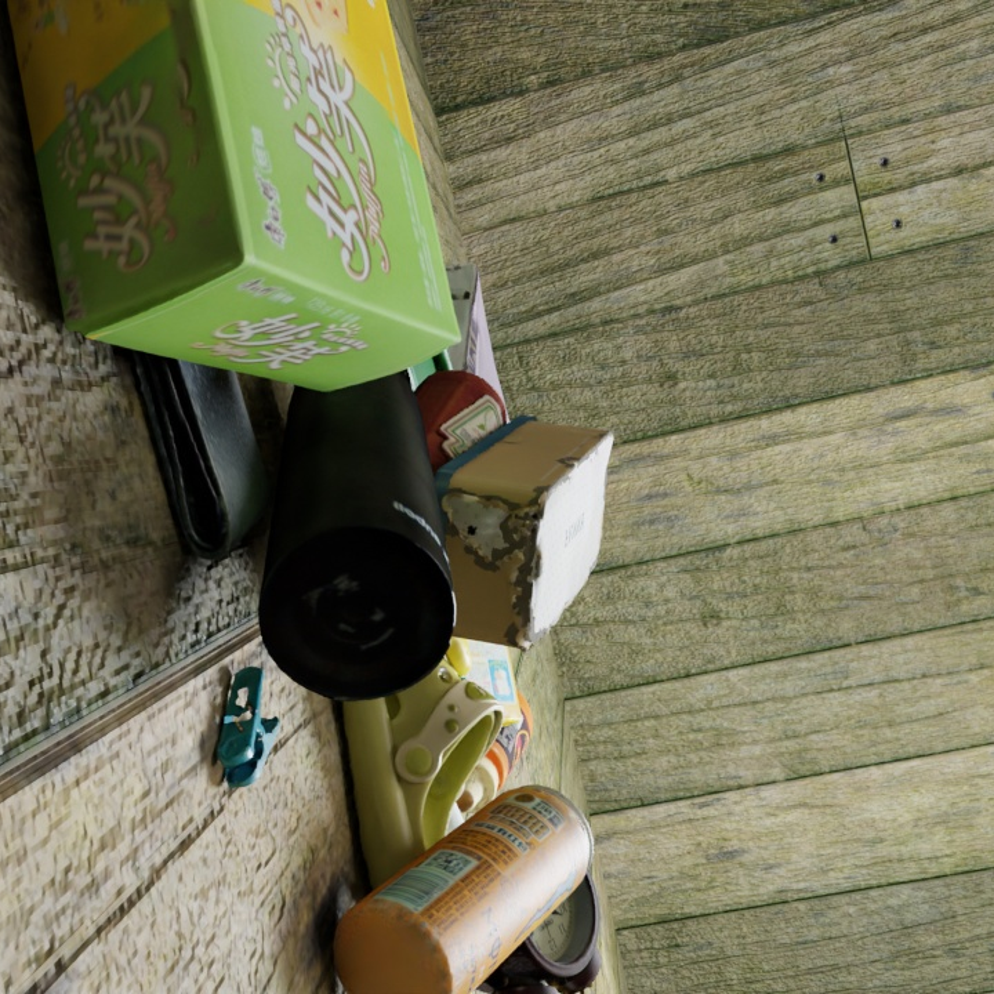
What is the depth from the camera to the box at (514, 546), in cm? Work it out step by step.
Edge pixels: (525, 416), (525, 648)
Actual size across the view: about 12.1 cm
Size in the image = 648 - 416 = 232 px
Focal length: about 1270 px
Depth = focal length * actual size / size in the image = 1270 * 12.1 / 232 = 66.2 cm
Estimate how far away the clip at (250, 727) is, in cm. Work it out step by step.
Edge pixels: (261, 668), (231, 788)
Actual size across the view: about 4.5 cm
Size in the image = sqrt((261 - 231)^2 + (788 - 668)^2) = 124 px
Depth = focal length * actual size / size in the image = 1270 * 4.5 / 124 = 46.1 cm
